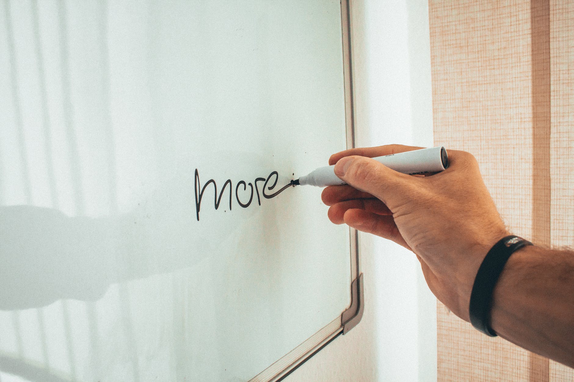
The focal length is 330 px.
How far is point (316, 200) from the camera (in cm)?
34.9
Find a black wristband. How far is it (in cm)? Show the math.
Pixel: (490, 281)
Opposite edges: (474, 326), (510, 236)
Size in pixels = √((510 - 474)² + (326 - 236)²) = 97 px
Physical size ≈ 6.5 cm
Distance = focal length · physical size / size in pixels = 330 · 6.5 / 97 = 22.1 cm
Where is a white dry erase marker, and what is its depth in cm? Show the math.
Pixel: (390, 161)
Opposite edges: (291, 182), (447, 156)
Size in pixels = √((447 - 291)² + (182 - 156)²) = 158 px
Physical size ≈ 12.0 cm
Distance = focal length · physical size / size in pixels = 330 · 12.0 / 158 = 25.1 cm
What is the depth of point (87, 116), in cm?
17.2
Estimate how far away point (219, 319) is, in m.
0.24
